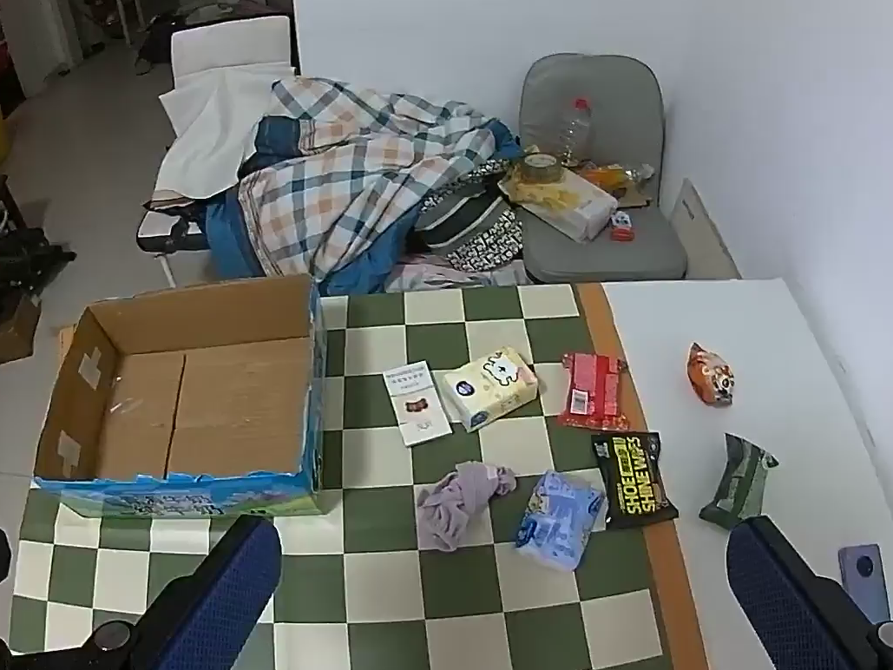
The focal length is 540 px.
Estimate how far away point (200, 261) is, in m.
1.707
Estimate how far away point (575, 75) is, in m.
1.199
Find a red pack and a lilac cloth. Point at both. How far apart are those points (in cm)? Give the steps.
Red pack: at (592, 397), depth: about 62.9 cm
Lilac cloth: at (462, 495), depth: about 52.9 cm
Gap across the image: about 17.4 cm
Depth gap = 62.9 - 52.9 = 10.0 cm
Total distance = sqrt(gap across the image^2 + depth gap^2) = sqrt(17.4^2 + 10.0^2) = 20.1 cm
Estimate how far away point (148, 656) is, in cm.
6.0
